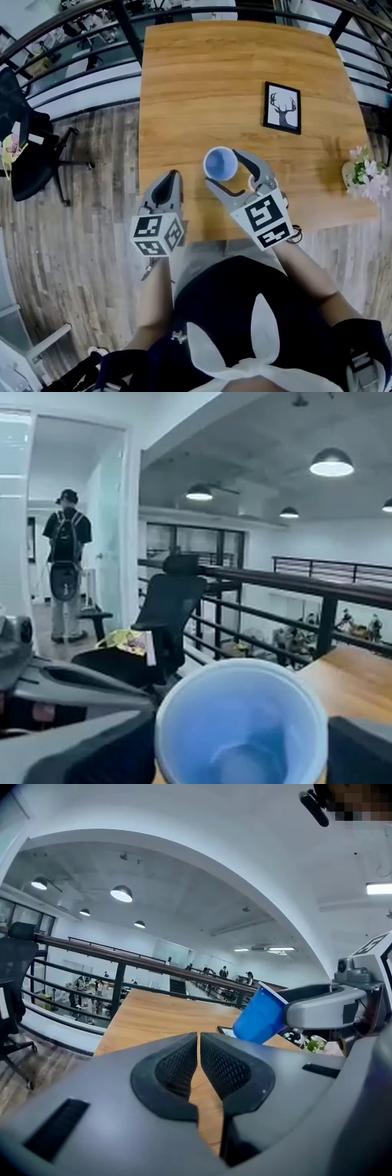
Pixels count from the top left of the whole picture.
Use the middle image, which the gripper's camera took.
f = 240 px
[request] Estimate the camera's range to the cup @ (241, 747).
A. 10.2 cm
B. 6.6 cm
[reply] A
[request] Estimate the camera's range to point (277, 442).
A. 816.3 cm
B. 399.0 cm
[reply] B
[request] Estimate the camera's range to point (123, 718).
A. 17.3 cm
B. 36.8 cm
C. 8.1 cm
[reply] C
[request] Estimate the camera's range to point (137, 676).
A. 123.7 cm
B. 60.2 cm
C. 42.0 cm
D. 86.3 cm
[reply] A
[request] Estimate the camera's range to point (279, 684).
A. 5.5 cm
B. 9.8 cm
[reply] B
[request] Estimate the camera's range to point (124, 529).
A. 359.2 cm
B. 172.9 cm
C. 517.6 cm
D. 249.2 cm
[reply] D
